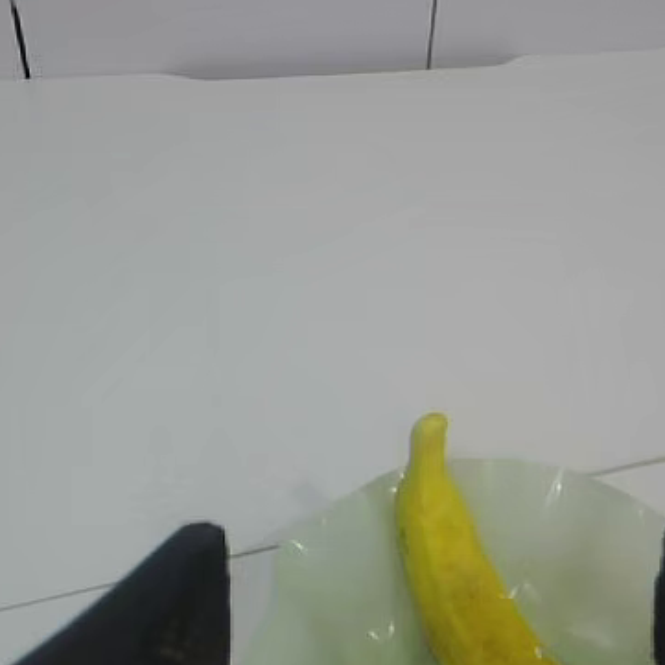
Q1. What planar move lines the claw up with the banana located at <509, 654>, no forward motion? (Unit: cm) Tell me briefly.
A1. Roughly 3.1cm right and 18.7cm down.

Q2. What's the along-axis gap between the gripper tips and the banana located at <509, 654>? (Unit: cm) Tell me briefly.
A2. About 21.1cm along the axis.

